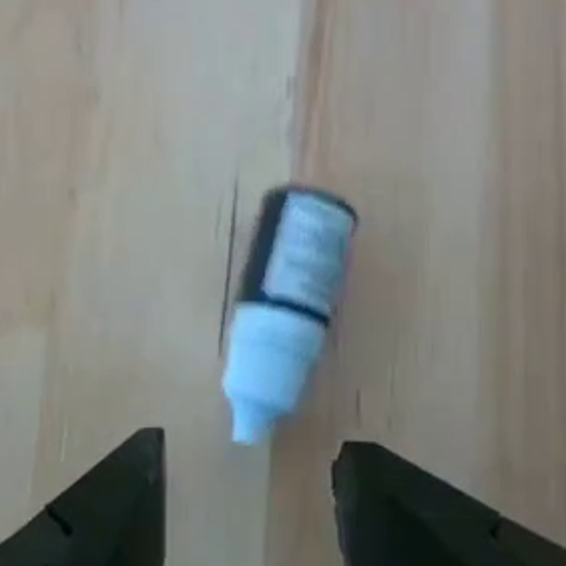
open gripper how much for the small bottle? (Unit: centimeters)
Answer:
1.7
Give the depth of the small bottle relative to the camera. (Unit: centimeters)
Answer:
11.9
What's the end-to-end length of the small bottle? (Unit: centimeters)
Answer:
5.0
